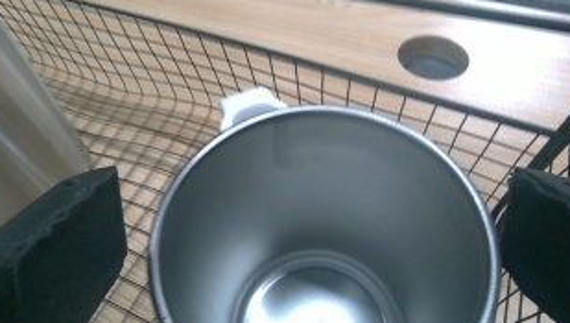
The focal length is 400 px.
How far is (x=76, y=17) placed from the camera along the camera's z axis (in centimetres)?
34.8

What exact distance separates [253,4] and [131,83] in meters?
0.13

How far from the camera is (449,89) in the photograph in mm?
275

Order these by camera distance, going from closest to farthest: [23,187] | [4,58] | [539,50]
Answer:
1. [4,58]
2. [23,187]
3. [539,50]

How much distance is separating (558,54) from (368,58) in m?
0.14

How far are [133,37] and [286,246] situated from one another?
0.873 ft

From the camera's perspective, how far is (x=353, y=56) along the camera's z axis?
0.30 meters

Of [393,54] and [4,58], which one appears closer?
[4,58]

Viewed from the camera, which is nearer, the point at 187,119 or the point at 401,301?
the point at 401,301

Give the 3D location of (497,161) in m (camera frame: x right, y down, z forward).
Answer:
(0.115, 0.000, 0.219)

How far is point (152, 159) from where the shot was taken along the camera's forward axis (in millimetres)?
249

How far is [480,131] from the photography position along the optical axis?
252 millimetres

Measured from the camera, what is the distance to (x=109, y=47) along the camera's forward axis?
322 millimetres

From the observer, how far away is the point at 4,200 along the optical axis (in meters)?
0.20

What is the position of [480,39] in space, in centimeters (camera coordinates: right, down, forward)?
(14.9, -9.3, 30.6)

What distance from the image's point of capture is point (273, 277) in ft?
0.42

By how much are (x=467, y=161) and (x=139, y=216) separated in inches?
7.61
